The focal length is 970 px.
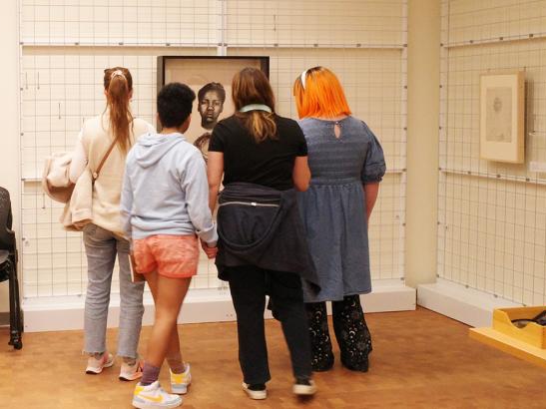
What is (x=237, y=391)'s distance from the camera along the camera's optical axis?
16.2 ft

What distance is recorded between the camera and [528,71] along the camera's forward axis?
6.06 meters

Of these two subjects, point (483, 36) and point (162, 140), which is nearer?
point (162, 140)

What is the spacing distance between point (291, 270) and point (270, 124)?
2.35 feet

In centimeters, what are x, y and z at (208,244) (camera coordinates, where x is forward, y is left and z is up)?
(463, 31, -19)

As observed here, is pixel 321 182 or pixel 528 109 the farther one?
pixel 528 109

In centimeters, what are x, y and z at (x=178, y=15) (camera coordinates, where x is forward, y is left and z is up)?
(655, 64, 128)

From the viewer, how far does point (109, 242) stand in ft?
16.9

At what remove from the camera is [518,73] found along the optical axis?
5978 millimetres

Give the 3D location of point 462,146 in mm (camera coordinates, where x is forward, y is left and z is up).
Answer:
(6856, -1343, 414)

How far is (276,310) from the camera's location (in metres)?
4.82

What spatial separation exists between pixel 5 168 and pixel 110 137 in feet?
5.46

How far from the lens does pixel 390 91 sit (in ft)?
22.9

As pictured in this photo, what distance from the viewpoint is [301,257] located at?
4.71m

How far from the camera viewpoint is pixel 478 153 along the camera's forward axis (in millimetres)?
6642

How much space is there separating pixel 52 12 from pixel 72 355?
227 cm

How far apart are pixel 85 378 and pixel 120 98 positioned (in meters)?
1.52

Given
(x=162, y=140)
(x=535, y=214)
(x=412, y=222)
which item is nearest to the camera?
(x=162, y=140)

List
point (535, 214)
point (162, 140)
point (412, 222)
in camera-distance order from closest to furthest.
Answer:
1. point (162, 140)
2. point (535, 214)
3. point (412, 222)

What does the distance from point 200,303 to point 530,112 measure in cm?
249

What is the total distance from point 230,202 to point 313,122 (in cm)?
72

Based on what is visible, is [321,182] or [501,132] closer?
[321,182]

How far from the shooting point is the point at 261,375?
4789 mm
